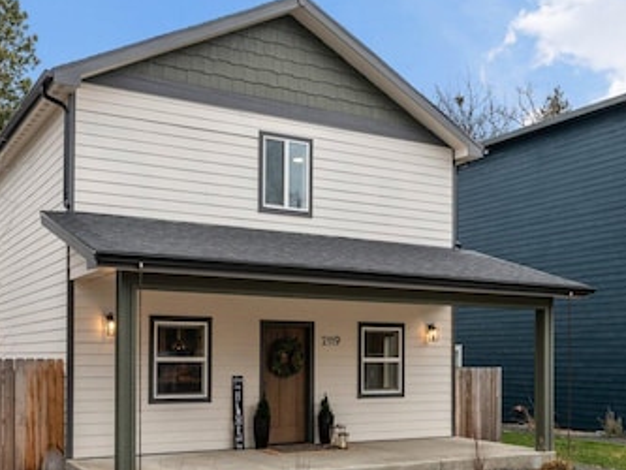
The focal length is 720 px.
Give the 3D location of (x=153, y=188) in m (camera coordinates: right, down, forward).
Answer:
(-2.28, -0.65, 10.18)

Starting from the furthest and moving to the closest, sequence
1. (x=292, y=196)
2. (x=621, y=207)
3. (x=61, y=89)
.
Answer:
(x=621, y=207)
(x=292, y=196)
(x=61, y=89)

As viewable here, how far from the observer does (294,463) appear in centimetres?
934

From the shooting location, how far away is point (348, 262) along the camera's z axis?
31.3ft

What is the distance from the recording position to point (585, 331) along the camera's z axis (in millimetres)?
17023

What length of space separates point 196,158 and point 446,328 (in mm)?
5371

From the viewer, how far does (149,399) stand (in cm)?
977

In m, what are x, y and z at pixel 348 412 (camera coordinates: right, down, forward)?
(0.58, 2.92, 11.56)

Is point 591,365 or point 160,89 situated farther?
point 591,365

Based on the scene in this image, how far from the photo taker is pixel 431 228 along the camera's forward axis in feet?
42.1

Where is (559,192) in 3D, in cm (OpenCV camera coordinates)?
(592, -98, 1778)

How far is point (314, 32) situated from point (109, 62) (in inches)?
143

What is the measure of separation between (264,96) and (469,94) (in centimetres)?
2482

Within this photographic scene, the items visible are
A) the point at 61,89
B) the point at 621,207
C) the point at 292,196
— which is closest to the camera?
the point at 61,89

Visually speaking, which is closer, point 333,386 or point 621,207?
point 333,386

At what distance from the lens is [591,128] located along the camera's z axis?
56.5ft

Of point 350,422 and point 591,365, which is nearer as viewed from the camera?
point 350,422

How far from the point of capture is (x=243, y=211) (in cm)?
1088

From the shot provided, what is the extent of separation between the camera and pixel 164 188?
33.7 feet

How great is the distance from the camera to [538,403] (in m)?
11.1

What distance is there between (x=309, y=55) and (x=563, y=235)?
8.84 meters

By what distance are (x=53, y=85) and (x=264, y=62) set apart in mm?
3368

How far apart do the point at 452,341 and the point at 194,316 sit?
16.2ft
